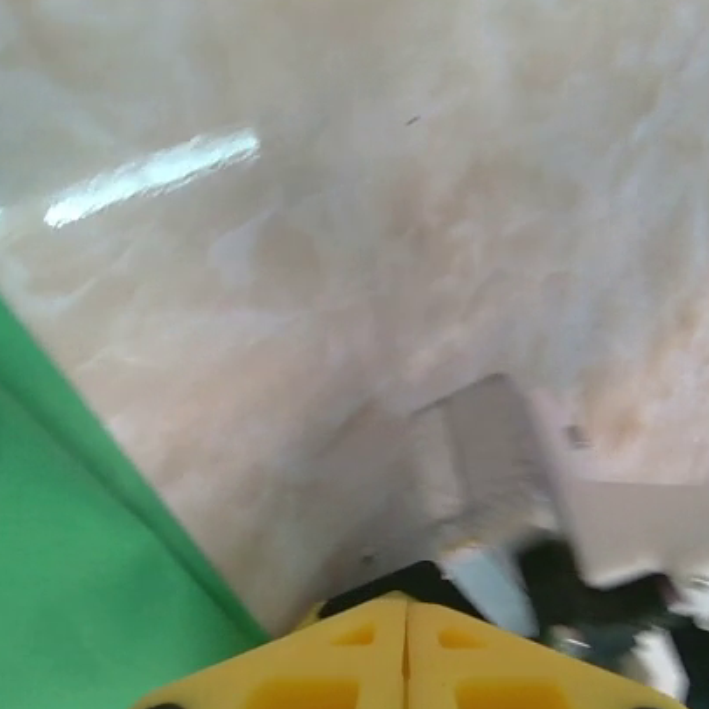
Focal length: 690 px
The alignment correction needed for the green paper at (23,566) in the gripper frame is 0.08m to the left and 0.03m down.
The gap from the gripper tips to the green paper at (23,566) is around 0.10m.
